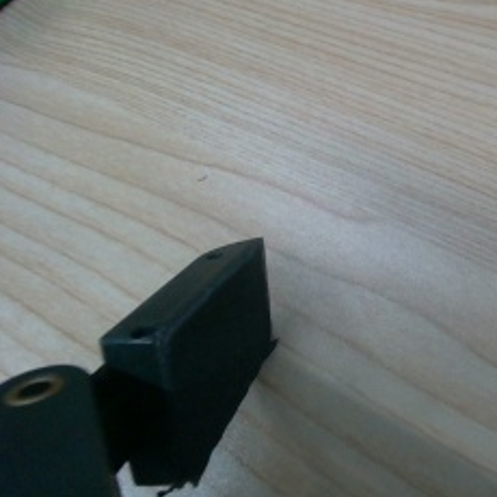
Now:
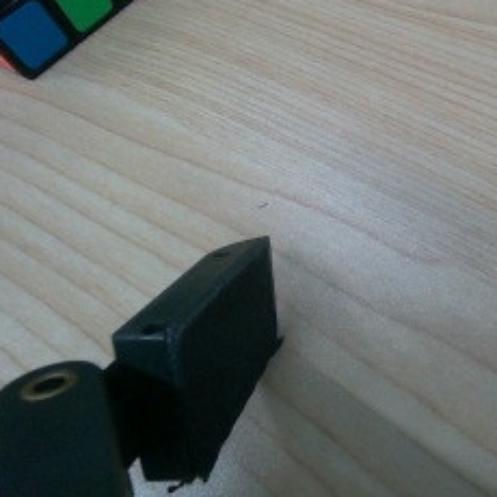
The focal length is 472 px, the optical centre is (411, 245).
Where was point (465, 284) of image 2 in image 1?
[398, 239]
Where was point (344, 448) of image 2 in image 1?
[283, 396]
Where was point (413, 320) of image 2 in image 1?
[348, 276]
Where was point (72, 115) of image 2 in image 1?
[9, 103]
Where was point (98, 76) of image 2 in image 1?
[35, 65]
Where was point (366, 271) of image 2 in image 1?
[302, 233]
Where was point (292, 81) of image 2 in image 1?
[230, 60]
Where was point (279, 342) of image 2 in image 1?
on the gripper
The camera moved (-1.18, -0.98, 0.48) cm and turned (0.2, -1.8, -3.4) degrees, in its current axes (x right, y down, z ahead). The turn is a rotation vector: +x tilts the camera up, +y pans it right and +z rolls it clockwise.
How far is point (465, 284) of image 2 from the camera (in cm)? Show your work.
In image 1: (398, 239)
Lens distortion: small
Without the rotation = (398, 239) rotated by (-0.2, 1.8, 3.4) degrees = (413, 240)
Disparity in x = 413 − 465 = -52 px
Pixels from centre = 413 − 411 = 2 px
Depth = (focal length × move right − pixels from centre × move ahead) ÷ disparity = (472 × (-1.18) − 2 × 0.48) ÷ (-52) = (-556.96 − 0.96) ÷ (-52) = -557.92 ÷ (-52) = 10.7 cm
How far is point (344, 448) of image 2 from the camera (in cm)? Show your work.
In image 1: (283, 396)
Lens distortion: small
Without the rotation = (283, 396) rotated by (-0.2, 1.8, 3.4) degrees = (290, 389)
Disparity in y = 389 − 448 = -59 px
Pixels from centre = 389 − 245 = 144 px
Depth = (focal length × move down − pixels from centre × move ahead) ÷ disparity = (472 × (-0.98) − 144 × 0.48) ÷ (-59) = (-462.56 − 69.12) ÷ (-59) = -531.68 ÷ (-59) = 9.0 cm
